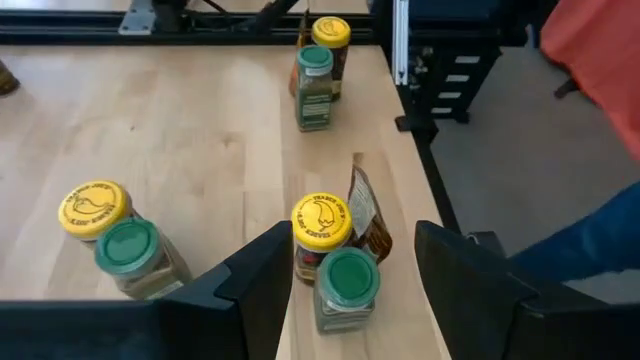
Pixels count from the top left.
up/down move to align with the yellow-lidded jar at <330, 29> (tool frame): 10 cm up
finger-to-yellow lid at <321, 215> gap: 15 cm
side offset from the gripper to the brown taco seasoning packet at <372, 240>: 3 cm to the right
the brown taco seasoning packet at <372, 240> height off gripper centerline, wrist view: 9 cm down
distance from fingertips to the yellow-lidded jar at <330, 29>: 37 cm
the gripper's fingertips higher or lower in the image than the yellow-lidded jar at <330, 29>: lower
